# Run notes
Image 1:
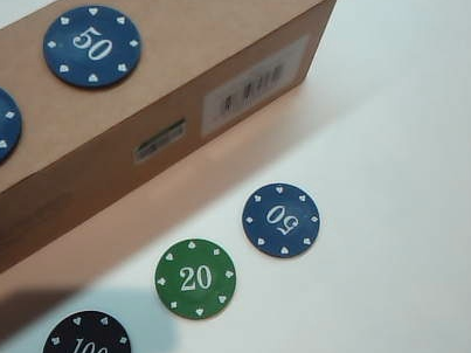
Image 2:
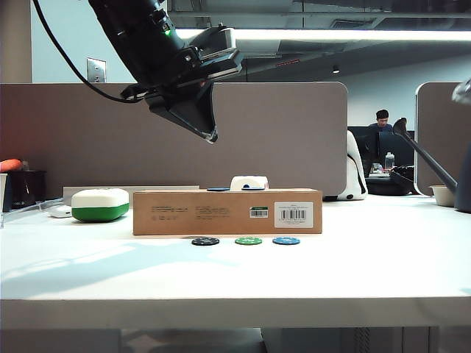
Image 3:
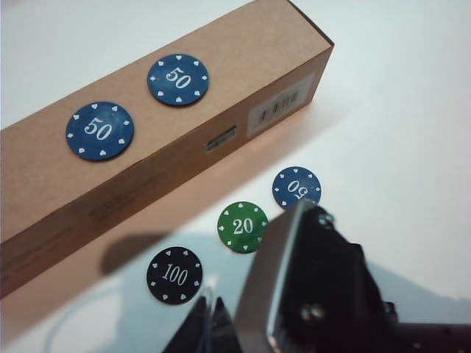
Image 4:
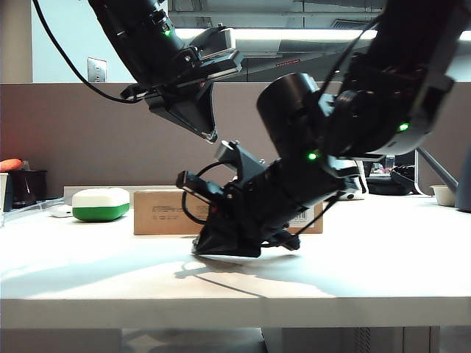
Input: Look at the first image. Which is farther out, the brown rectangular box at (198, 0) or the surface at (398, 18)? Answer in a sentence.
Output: Out of the brown rectangular box at (198, 0) and the surface at (398, 18), the one further from the camera is the surface at (398, 18).
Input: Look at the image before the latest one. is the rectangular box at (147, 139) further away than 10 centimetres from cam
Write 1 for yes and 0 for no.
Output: 1
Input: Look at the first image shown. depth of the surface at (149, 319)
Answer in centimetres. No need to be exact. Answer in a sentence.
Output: Measured from the camera, the surface at (149, 319) is 24 centimetres away.
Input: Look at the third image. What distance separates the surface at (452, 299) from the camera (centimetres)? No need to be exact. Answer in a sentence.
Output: Looking through the camera, the surface at (452, 299) is about 24 centimetres away.
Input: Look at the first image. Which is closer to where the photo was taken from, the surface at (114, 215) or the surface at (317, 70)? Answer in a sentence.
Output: From the camera's viewpoint, the closer of the surface at (114, 215) and the surface at (317, 70) is the surface at (114, 215).
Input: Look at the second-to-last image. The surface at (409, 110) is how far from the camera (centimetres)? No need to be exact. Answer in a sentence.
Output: The surface at (409, 110) lies at roughly 30 centimetres from the camera.
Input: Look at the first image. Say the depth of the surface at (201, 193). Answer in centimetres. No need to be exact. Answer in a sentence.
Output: The distance between the lens and the surface at (201, 193) is 27 centimetres.
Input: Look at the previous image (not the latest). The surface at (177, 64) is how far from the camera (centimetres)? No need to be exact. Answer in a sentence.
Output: The camera sees the surface at (177, 64) at a depth of 22 centimetres.
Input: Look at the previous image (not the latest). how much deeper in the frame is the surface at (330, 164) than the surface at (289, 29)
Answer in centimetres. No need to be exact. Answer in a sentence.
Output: Relative to the surface at (289, 29), the surface at (330, 164) is further back by 4 centimetres.
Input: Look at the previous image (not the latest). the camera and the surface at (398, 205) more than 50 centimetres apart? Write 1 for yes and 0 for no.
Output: 0
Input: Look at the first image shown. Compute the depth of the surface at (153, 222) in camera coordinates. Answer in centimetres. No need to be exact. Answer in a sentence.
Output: The camera sees the surface at (153, 222) at a depth of 26 centimetres.
